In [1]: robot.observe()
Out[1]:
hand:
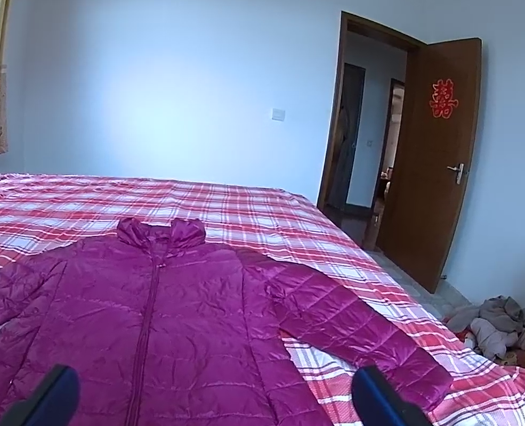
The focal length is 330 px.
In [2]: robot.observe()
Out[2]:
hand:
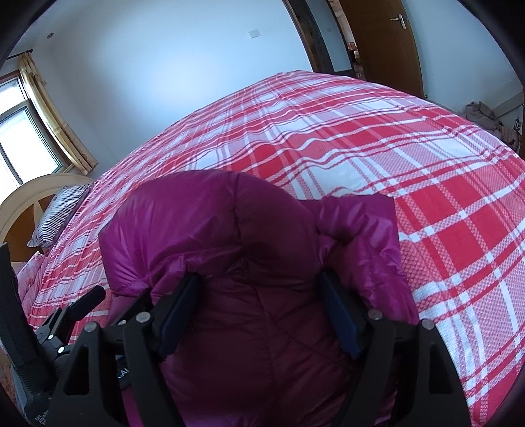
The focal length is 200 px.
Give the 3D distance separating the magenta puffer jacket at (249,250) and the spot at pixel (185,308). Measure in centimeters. 4 cm
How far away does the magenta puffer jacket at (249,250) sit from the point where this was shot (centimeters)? 10 cm
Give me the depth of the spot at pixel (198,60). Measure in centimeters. 140 cm
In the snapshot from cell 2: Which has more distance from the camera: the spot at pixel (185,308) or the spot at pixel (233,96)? The spot at pixel (233,96)
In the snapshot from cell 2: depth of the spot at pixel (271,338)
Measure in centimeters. 9 cm
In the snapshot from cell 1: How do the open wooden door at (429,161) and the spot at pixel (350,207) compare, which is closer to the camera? The open wooden door at (429,161)
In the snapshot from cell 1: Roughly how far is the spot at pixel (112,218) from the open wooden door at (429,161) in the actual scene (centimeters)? 236 cm
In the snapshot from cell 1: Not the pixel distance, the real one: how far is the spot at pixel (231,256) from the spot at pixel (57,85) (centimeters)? 235 cm
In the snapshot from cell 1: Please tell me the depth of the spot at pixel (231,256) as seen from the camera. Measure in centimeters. 62 cm
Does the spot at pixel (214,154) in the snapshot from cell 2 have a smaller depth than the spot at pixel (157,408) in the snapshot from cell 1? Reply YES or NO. NO
